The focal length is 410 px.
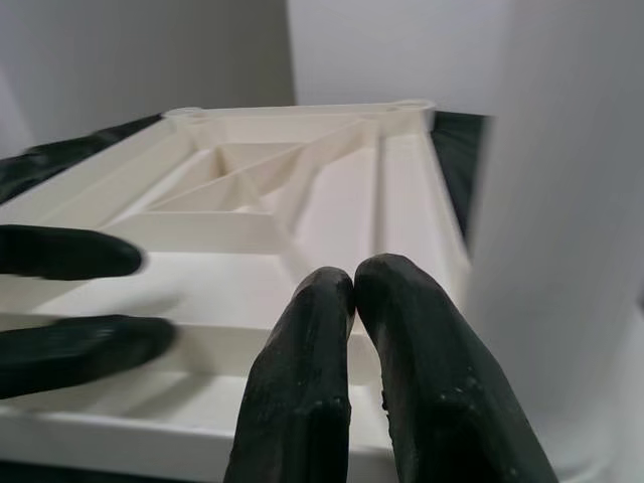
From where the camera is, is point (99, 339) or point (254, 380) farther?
point (99, 339)

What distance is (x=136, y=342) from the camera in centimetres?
13.2

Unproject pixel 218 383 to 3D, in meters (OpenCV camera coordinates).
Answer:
(-0.042, 0.060, 0.164)

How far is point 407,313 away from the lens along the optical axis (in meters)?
0.071

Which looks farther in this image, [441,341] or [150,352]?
[150,352]

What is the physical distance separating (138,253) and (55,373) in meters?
0.083

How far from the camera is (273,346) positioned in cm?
6.8

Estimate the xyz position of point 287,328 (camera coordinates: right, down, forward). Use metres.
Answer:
(-0.006, 0.016, 0.071)

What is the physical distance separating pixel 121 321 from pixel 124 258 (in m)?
0.064

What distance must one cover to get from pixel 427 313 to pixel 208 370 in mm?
126

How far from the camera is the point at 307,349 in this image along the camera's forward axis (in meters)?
0.067

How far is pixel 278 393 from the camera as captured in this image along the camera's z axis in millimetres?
61

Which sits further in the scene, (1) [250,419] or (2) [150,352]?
(2) [150,352]

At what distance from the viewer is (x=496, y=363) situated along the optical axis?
65mm

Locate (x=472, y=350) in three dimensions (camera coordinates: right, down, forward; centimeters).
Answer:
(2.4, 1.9, 6.5)

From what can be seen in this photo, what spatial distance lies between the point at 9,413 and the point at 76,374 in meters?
0.034

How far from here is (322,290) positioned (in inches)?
3.21

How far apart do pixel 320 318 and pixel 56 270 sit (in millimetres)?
155

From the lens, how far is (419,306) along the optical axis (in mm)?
72

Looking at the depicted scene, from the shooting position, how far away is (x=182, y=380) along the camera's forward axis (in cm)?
16.7
